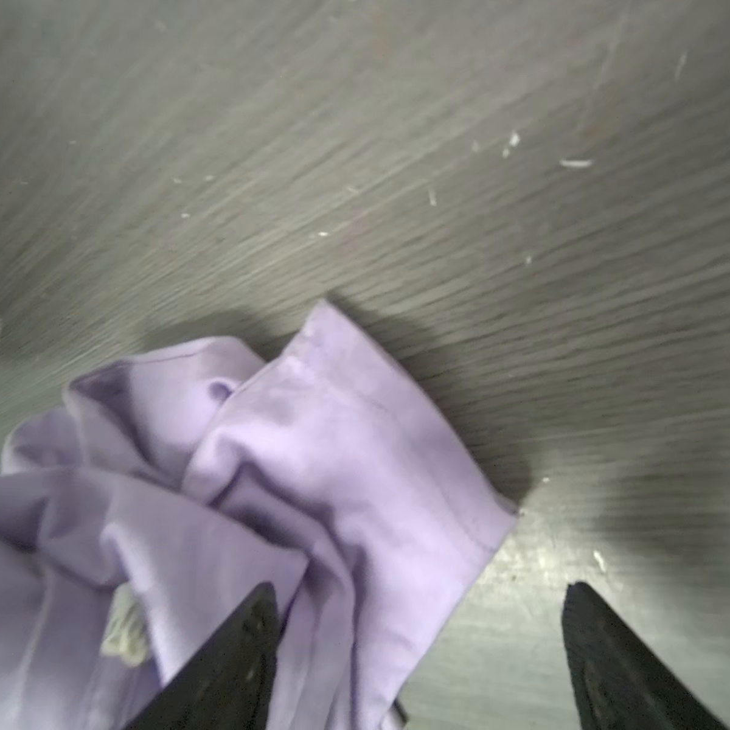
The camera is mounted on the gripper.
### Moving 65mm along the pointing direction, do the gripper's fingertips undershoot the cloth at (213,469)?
No

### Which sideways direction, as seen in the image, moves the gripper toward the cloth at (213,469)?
Left

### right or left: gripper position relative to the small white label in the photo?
Right

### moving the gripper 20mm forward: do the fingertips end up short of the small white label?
No

